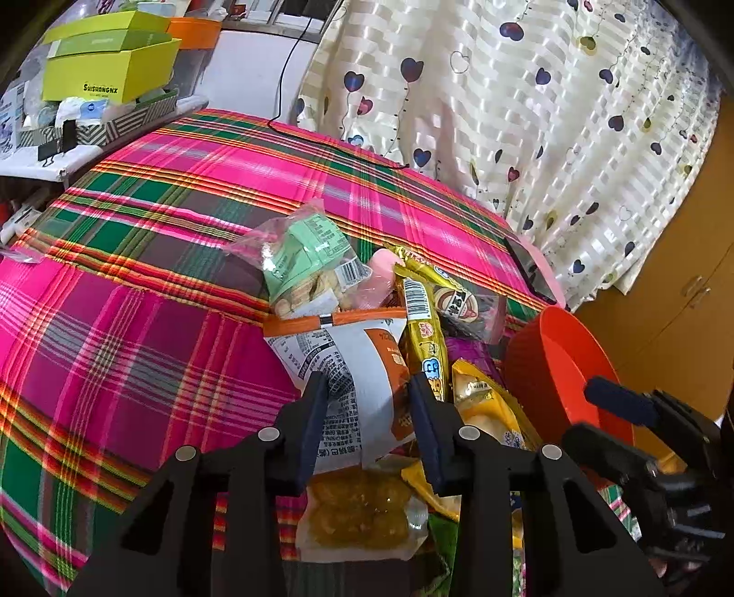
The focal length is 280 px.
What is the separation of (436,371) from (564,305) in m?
0.680

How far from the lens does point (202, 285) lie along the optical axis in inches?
6.70

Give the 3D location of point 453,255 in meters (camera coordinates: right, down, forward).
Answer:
(0.116, -0.069, 0.351)

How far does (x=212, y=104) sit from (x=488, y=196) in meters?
0.787

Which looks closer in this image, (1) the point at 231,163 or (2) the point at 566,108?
(1) the point at 231,163

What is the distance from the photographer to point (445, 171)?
60.1cm

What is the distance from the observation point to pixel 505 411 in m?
0.143

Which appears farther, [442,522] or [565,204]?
[565,204]

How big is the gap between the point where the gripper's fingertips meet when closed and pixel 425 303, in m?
0.078

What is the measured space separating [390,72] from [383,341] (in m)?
0.640

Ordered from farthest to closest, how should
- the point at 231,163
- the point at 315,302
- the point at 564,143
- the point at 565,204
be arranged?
the point at 565,204 → the point at 564,143 → the point at 231,163 → the point at 315,302

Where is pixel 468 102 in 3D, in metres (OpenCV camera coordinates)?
(0.227, -0.454, 0.469)

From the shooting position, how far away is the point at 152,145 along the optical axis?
0.251 meters

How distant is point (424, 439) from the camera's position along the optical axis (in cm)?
8.8

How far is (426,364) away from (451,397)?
2.7cm

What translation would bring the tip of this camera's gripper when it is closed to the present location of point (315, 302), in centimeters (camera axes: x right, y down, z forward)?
(-2.9, -3.8, 3.2)

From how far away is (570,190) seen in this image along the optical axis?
63.1 centimetres

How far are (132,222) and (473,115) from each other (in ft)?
2.186

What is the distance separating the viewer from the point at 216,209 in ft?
0.733

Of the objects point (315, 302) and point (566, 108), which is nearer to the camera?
point (315, 302)

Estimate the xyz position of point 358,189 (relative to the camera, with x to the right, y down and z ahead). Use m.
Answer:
(-0.009, -0.164, 0.366)

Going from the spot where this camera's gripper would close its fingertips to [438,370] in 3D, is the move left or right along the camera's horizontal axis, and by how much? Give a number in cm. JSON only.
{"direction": "right", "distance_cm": 4.6}

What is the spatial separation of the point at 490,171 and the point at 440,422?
72.7 centimetres

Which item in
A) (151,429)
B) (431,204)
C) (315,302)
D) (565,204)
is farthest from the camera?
(565,204)

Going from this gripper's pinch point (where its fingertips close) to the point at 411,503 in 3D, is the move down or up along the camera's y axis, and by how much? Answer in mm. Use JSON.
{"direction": "down", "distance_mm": 67}

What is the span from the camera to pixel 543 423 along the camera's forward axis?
0.173 metres

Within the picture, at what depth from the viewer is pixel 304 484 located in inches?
2.64
